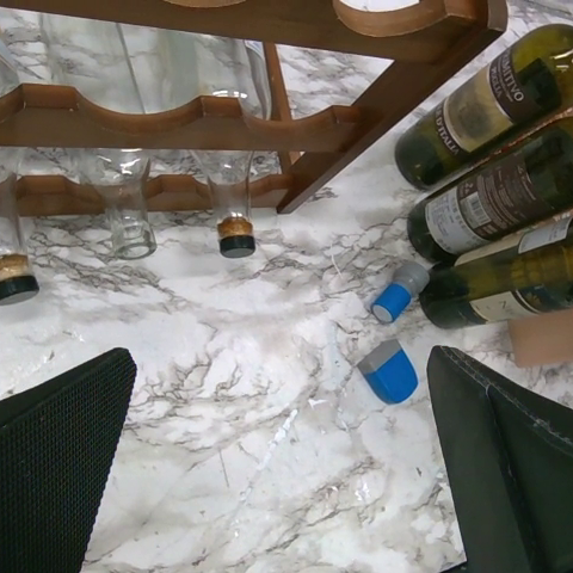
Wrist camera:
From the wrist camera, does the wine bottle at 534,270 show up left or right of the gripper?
Right

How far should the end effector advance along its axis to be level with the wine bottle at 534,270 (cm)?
Approx. 20.5 cm

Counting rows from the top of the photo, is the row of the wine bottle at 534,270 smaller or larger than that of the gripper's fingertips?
Smaller

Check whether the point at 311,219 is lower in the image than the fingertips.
No

